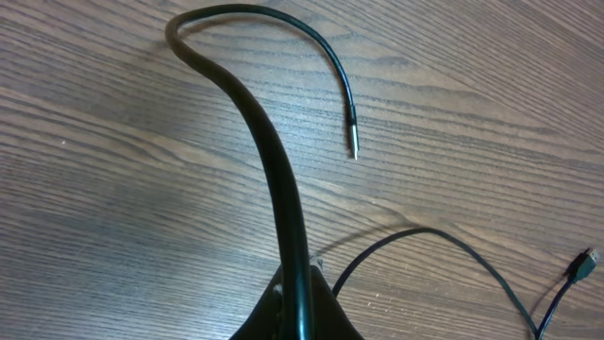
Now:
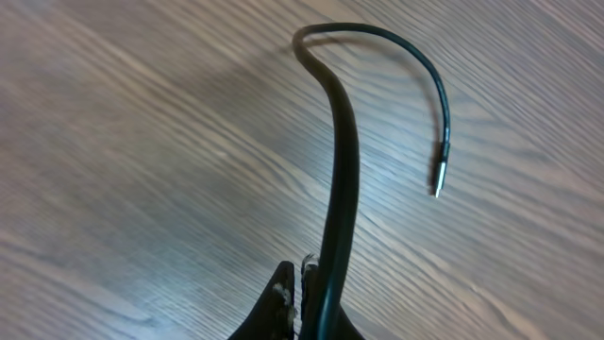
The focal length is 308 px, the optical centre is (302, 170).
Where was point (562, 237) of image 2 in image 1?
[436, 131]
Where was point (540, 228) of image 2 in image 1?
[415, 128]
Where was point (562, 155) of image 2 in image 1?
[419, 55]
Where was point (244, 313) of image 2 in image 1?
[154, 300]
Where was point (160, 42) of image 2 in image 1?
out of view
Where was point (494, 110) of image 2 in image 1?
[346, 23]
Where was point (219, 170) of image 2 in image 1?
[66, 162]
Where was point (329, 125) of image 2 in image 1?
[179, 79]
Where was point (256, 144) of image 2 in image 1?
[100, 122]
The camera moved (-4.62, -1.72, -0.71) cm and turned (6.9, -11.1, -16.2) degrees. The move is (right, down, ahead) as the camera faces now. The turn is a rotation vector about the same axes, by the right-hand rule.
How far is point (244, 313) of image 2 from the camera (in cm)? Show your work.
Match in image 1: (154, 300)
Lens distortion: small
With the camera's turn undone = (154, 300) rotated by (-6.9, 11.1, 16.2) degrees = (183, 295)
Disparity in x = 183 − 244 = -61 px
Pixels from centre = 183 − 302 = -119 px
Depth = (focal length × move right − pixels from centre × move ahead) ÷ disparity = (308 × (-4.62) − (-119) × (-0.71)) ÷ (-61) = (-1422.96 − 84.49) ÷ (-61) = -1507.45 ÷ (-61) = 24.7 cm
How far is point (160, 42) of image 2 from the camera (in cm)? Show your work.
Match in image 1: out of view, so can't triangulate
Depth by eye ≈ 22.5 cm
